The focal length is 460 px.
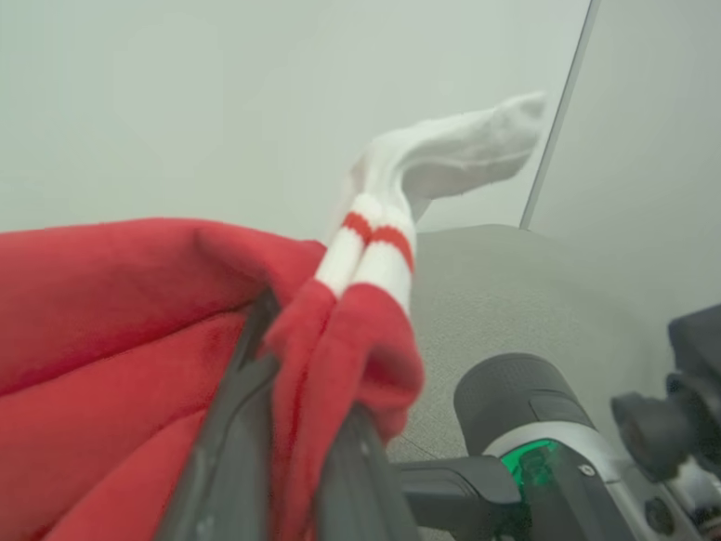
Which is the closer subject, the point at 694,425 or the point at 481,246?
the point at 694,425

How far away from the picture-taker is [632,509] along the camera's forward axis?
0.441 ft

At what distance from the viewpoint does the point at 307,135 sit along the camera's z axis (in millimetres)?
777

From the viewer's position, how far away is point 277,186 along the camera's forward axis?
0.764 metres

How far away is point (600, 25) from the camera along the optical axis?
1051 mm

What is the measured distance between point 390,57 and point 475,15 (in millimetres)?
269

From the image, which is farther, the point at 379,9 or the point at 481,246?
the point at 481,246

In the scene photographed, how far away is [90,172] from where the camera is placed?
1.659 ft

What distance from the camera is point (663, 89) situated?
94.7 cm

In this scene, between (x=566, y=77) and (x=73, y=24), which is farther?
(x=566, y=77)

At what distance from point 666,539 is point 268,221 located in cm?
70.6

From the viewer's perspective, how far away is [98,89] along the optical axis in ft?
1.582

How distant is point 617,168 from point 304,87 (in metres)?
0.695

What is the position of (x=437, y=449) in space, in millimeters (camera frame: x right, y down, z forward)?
(70, 165, 419)

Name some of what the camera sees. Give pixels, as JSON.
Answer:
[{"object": "clothing", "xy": [14, 341]}]

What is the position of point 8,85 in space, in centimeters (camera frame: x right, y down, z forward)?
(-36.2, -19.5, 40.9)

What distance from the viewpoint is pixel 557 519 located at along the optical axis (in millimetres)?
143

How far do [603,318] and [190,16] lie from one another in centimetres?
80.1
